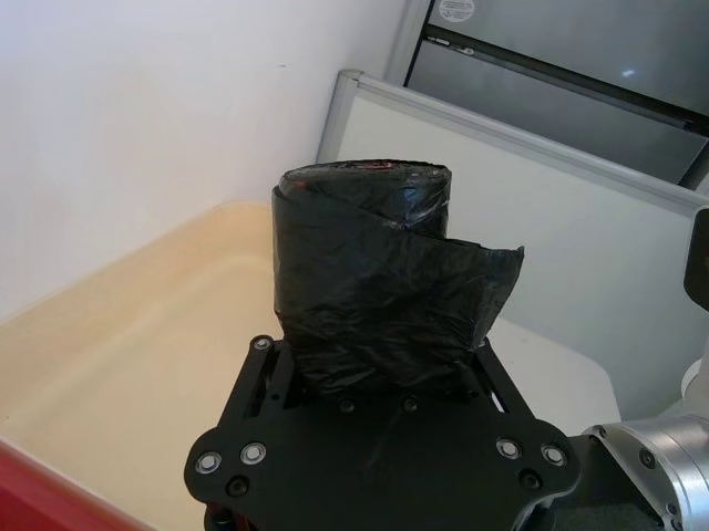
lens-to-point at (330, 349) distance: 12.3 centimetres
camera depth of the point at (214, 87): 40.6 centimetres
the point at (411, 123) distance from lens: 62.2 centimetres
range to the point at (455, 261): 10.9 centimetres
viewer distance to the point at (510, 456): 10.6 centimetres
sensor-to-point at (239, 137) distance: 48.3 centimetres
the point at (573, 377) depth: 60.4 centimetres
